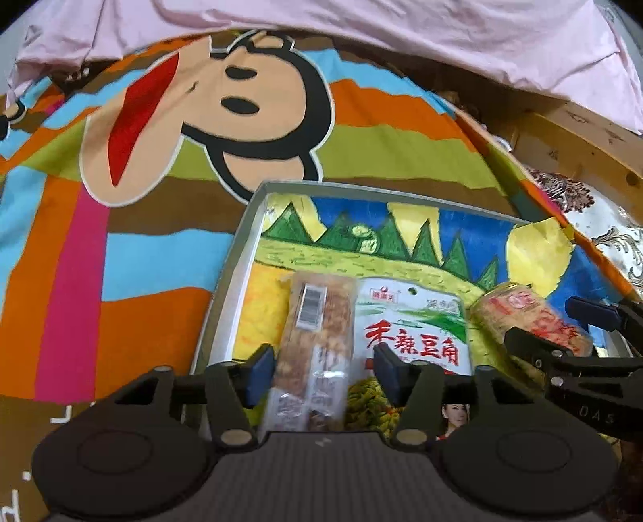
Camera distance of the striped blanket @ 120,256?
7.3 inches
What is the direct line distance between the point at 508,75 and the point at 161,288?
25.5 inches
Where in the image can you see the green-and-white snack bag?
414,329
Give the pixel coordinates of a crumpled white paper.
I can't answer that: there isn't a crumpled white paper in the photo.
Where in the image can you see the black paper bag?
I don't see any black paper bag in this image.
